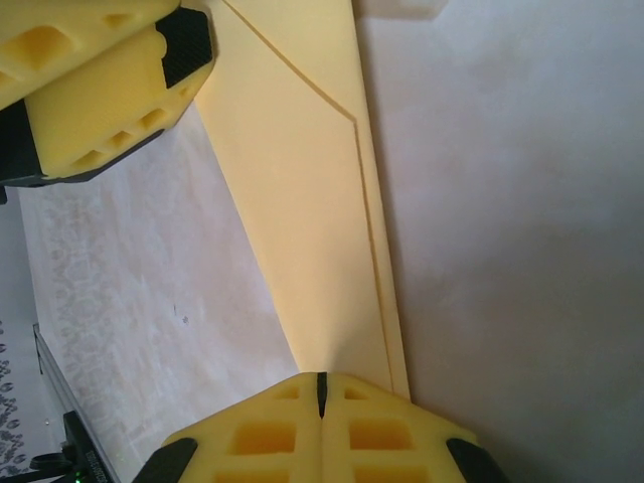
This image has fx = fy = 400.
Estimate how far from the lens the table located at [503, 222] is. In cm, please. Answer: That's 6.1 centimeters.
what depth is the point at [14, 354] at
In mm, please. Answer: Around 542 millimeters.
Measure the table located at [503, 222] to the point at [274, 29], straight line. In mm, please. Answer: Looks like 68 millimeters.
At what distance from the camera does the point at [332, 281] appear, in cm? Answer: 9.0 centimeters, roughly.
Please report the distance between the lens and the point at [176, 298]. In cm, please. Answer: 16.0 centimeters, roughly.
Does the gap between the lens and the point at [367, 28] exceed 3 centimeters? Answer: yes
